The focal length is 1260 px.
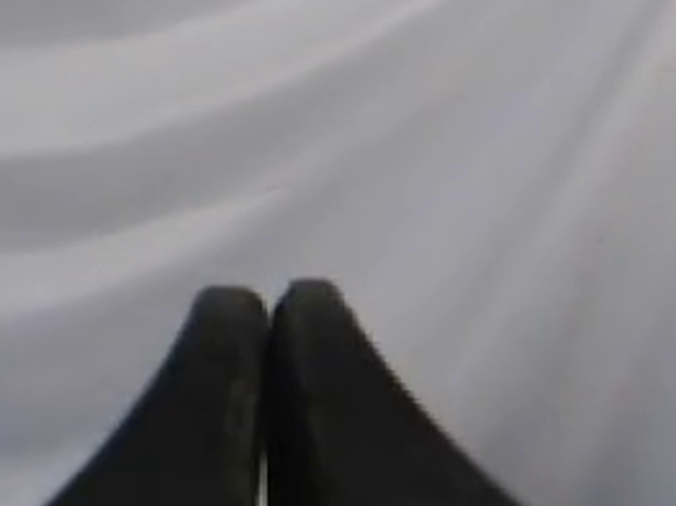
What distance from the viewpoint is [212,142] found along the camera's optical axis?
2.876 ft

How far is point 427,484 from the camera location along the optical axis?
84 mm

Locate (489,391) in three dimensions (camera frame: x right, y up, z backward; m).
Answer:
(0.105, -0.095, -0.916)

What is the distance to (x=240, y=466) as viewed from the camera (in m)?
0.085

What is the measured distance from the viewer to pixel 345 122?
0.890m

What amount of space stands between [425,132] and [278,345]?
0.806m

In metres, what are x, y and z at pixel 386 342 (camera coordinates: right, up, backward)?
(0.034, -0.062, -0.905)

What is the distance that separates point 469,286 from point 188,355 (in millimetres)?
816

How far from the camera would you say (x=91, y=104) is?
0.862m

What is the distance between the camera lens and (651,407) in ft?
3.089

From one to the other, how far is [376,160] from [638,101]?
0.628 ft

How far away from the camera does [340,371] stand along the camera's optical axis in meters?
0.099

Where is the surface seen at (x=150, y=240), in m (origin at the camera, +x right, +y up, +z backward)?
(-0.131, 0.009, -0.883)

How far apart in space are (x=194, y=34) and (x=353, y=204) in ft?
0.541

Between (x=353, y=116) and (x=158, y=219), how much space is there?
15.6 centimetres

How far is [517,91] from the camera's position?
2.988 ft

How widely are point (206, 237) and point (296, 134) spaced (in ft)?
0.314

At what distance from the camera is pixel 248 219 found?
2.923ft
